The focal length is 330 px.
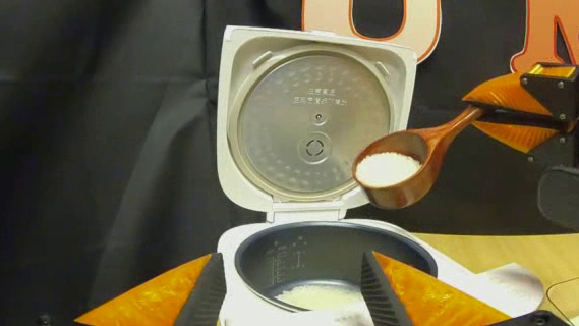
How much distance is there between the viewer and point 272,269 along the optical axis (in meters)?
0.400

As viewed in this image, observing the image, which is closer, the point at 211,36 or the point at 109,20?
the point at 109,20

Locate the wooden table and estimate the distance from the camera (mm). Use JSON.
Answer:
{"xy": [525, 253], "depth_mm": 547}

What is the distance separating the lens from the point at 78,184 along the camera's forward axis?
0.550 meters

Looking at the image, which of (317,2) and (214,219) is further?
(214,219)

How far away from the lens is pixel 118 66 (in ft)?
1.930

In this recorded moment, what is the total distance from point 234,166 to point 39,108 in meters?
0.409

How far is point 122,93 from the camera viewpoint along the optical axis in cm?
60.6

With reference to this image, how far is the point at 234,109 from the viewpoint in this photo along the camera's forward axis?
0.352 meters

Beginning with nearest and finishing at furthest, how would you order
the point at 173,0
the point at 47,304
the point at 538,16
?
the point at 538,16 < the point at 47,304 < the point at 173,0

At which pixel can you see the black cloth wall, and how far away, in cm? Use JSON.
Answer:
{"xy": [25, 54], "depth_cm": 40.3}

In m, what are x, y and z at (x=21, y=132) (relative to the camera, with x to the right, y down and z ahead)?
(-0.478, -0.039, 0.436)

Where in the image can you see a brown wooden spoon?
(402, 166)

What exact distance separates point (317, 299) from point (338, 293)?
0.031 metres

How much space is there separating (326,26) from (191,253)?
26.52 inches

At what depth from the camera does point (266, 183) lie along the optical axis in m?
0.408

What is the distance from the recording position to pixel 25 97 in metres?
0.428

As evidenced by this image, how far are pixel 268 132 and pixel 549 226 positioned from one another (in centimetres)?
70.4

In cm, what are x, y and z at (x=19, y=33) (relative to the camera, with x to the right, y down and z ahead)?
(-47.6, -23.3, 37.8)

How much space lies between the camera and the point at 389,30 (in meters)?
0.557
